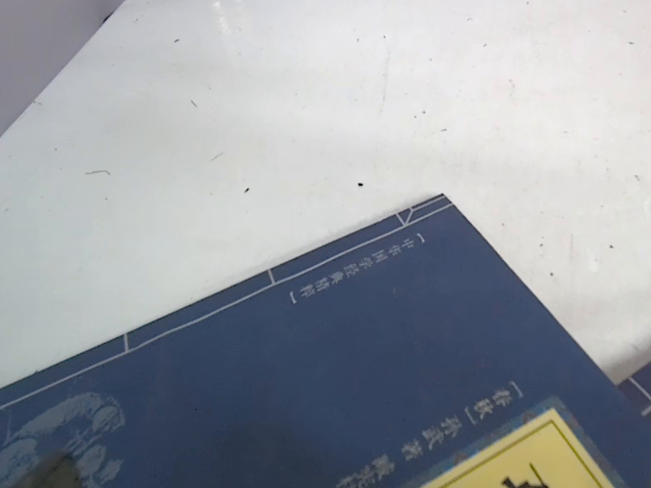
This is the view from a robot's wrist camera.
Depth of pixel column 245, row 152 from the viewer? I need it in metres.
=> That's 0.242 metres.
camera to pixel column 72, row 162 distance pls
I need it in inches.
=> Roughly 10.0 inches from the viewpoint.
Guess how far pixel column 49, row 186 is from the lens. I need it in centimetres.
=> Close to 24.8 centimetres.
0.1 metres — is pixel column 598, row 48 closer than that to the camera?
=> nope
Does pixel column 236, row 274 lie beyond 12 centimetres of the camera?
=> yep
